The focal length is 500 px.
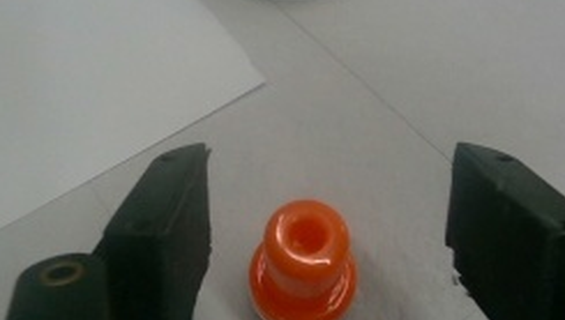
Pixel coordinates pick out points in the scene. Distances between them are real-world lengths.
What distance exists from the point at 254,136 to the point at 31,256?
73 millimetres

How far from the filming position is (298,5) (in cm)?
19.2

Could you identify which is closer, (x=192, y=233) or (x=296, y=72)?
(x=192, y=233)

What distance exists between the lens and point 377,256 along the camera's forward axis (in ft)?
0.46

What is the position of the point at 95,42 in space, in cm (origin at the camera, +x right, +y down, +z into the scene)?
(-6.8, -4.3, 18.1)

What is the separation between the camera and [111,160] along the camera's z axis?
0.510ft

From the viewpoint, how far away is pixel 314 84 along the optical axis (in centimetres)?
17.1

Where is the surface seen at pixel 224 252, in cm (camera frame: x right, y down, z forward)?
(-1.6, 2.6, 14.0)

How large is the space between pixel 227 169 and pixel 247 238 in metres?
0.02

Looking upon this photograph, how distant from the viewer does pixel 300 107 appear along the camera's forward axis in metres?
0.17

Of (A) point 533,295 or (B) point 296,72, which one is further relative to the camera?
(B) point 296,72

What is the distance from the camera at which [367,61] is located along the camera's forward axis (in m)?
0.18

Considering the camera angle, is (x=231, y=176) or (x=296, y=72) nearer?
(x=231, y=176)

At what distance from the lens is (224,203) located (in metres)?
0.15

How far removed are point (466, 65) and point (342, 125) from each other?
0.172ft

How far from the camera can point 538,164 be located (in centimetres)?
15.4

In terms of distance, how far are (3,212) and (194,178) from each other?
0.09m
